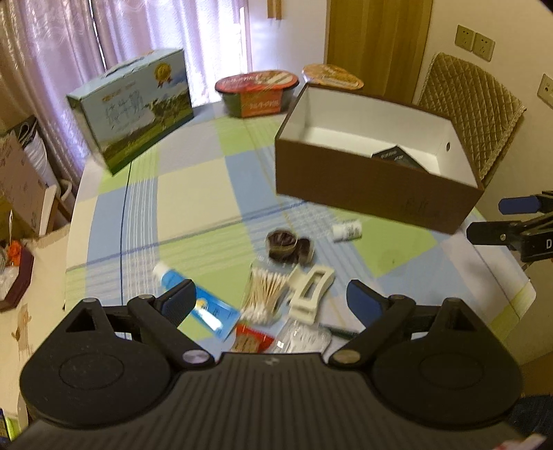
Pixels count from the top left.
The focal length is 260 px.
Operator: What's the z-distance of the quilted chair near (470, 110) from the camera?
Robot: It's about 0.654 m away.
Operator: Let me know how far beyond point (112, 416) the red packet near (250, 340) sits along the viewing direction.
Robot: About 0.239 m.
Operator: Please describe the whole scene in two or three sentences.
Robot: A table with a cover in blocks of pale colours holds a group of small items, including packets, a dark roll and a blue tube. A large open box, a round container and a carton stand towards the far side, with curtains behind them. Black gripper parts fill the bottom of the view.
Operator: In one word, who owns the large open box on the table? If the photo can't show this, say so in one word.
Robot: Unknown
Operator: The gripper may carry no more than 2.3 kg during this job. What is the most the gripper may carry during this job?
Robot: The gripper may carry at most 2.3 kg.
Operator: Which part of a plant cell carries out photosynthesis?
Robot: The chloroplast
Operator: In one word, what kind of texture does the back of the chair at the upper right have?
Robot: Quilted
